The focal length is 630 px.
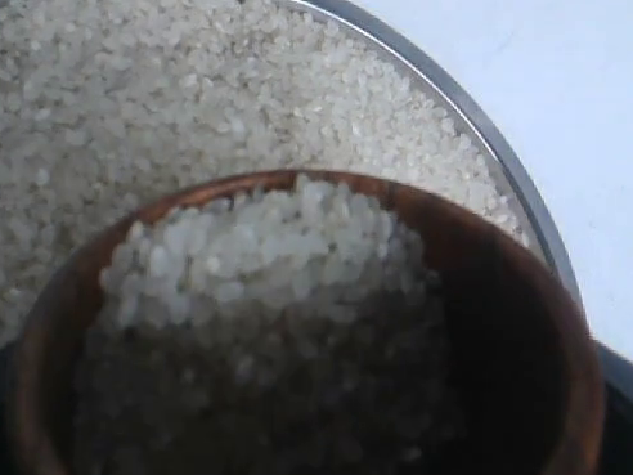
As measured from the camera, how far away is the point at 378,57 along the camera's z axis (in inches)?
7.84

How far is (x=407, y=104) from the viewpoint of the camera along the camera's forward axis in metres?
0.20

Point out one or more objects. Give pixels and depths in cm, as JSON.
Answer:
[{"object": "wooden cup", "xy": [503, 305], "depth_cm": 9.7}]

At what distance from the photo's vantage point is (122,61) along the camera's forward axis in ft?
0.53

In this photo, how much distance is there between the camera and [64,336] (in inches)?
3.40

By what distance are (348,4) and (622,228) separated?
0.458ft

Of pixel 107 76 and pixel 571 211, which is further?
pixel 571 211

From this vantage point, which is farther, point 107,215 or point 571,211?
point 571,211

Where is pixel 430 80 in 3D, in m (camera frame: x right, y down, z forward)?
(0.037, -0.050, 0.203)

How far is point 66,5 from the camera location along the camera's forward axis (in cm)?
16.0

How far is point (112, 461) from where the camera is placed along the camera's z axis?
88mm

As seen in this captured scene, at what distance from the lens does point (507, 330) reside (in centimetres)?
9.7

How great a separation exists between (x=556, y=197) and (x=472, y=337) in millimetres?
156

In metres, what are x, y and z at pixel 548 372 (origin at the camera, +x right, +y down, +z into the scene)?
(0.031, 0.018, 0.088)

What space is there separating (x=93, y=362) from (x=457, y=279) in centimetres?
5.7

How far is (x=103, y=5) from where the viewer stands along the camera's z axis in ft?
0.54

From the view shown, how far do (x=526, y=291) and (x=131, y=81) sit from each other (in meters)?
0.11

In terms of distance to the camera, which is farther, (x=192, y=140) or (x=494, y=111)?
(x=494, y=111)
